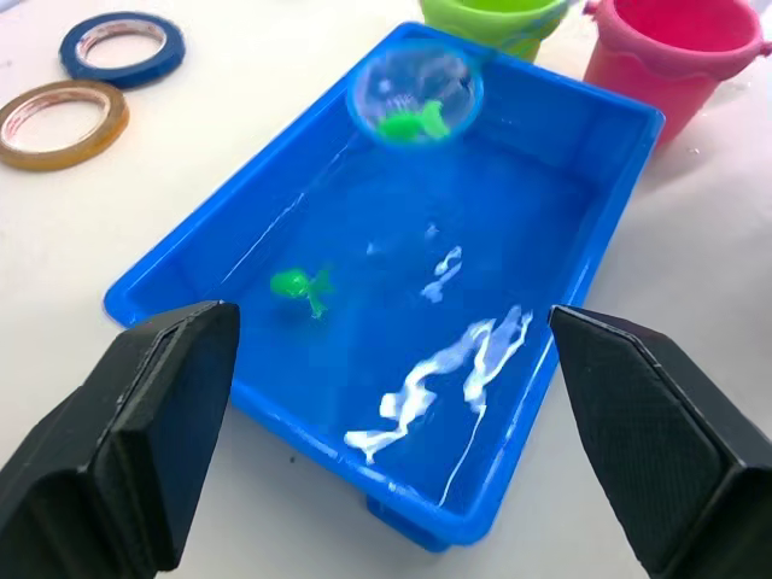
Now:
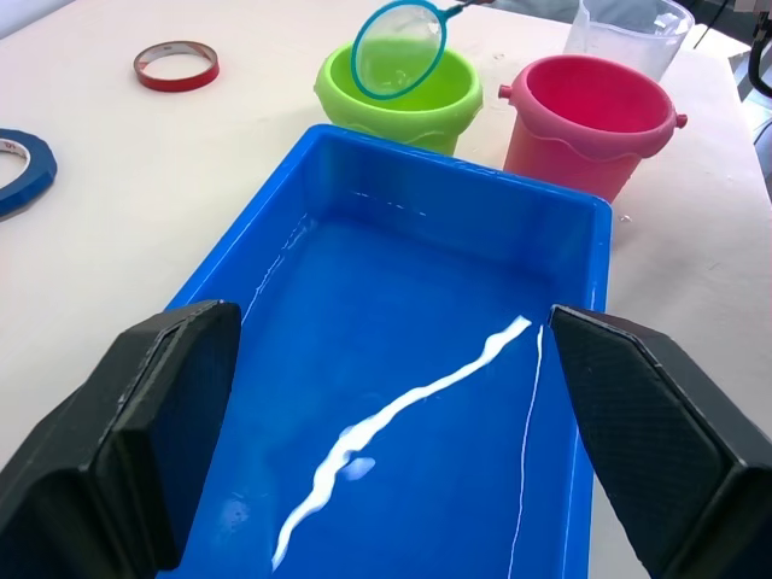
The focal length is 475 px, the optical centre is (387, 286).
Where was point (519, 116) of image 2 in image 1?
[598, 31]
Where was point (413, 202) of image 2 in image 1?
[485, 102]
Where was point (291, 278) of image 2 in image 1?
[371, 157]
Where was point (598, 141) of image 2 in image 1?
[670, 59]
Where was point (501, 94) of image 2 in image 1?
[586, 10]
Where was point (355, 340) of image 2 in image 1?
[418, 213]
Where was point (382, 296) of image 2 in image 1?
[447, 182]
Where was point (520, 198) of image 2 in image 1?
[582, 105]
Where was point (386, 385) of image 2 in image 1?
[438, 249]
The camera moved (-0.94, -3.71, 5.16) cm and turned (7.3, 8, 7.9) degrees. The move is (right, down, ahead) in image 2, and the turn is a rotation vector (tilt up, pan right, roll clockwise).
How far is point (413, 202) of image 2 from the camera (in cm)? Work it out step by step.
In image 1: (485, 102)
Lens distortion: small
Corrected for the turn = (485, 102) rotated by (-7.3, -8, -7.9) degrees = (394, 164)
Shift in y = 164 - 202 = -38 px
Pixels from centre = 164 - 286 = -122 px
Depth = (focal length * move down - pixels from centre * move ahead) / shift = (475 * (-3.71) - (-122) * 5.16) / (-38) = (-1762.25 - (-629.52)) / (-38) = -1132.73 / (-38) = 29.8 cm
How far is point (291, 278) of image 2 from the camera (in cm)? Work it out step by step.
In image 1: (371, 157)
Lens distortion: small
Corrected for the turn = (371, 157) rotated by (-7.3, -8, -7.9) degrees = (292, 226)
Shift in y = 226 - 278 = -52 px
Pixels from centre = 226 - 286 = -60 px
Depth = (focal length * move down - pixels from centre * move ahead) / shift = (475 * (-3.71) - (-60) * 5.16) / (-52) = (-1762.25 - (-309.6)) / (-52) = -1452.65 / (-52) = 27.9 cm
